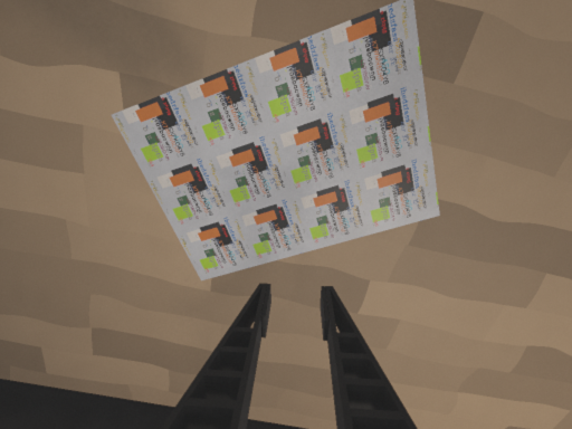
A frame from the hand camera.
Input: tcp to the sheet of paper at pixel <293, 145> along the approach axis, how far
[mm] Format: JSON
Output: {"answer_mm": 172}
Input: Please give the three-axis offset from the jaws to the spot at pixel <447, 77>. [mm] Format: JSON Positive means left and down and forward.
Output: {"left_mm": -135, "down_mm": -111, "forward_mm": 176}
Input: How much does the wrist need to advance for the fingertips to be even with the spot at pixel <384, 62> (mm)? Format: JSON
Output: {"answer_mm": 174}
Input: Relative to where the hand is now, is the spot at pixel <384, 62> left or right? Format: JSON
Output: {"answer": "right"}
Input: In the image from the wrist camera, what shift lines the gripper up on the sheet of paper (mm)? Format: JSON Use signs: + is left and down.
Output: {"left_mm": 7, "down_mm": -49}
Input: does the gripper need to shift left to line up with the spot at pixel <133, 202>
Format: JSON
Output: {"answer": true}
